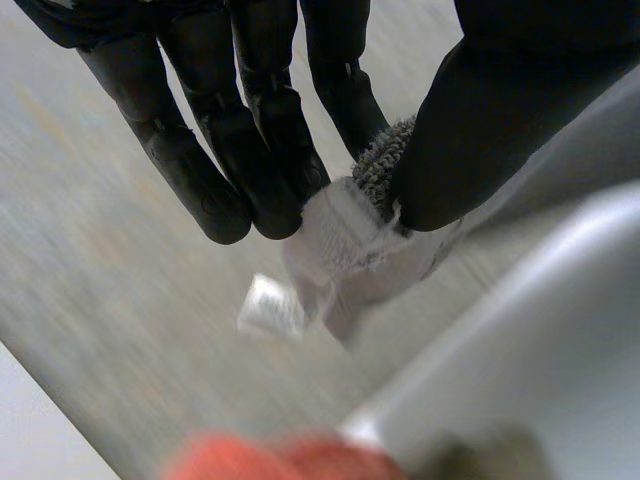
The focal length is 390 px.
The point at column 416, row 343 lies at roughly 573 millimeters from the camera.
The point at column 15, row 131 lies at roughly 578 millimeters from the camera.
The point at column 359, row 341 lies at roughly 573 millimeters from the camera.
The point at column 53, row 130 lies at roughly 580 millimeters from the camera.
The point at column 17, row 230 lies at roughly 579 millimeters from the camera.
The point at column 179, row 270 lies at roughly 572 millimeters from the camera.
